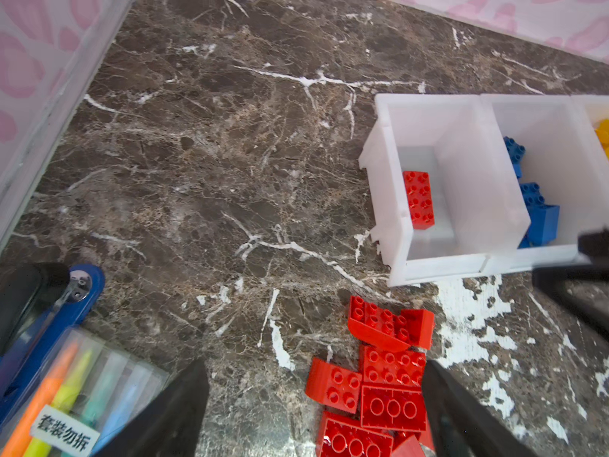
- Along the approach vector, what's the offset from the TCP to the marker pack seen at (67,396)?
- 3 in.
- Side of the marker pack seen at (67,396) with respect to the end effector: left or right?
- Left.
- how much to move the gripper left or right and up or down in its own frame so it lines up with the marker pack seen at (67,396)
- 8 in to the left, then 5 in down.
